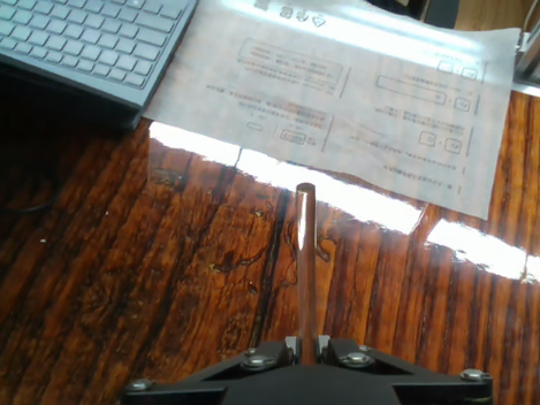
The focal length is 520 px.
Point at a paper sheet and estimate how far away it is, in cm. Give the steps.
Location: (363, 93)
Endpoints: (172, 63), (503, 124)
Apparent span = √((503 − 172)² + (124 − 63)²) = 337 px
Real span ≈ 34.2 cm
Depth = focal length × real span / apparent span = 520 × 34.2 / 337 = 52.8 cm
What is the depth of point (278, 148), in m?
0.498
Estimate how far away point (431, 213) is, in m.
0.481
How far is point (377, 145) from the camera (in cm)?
50.8
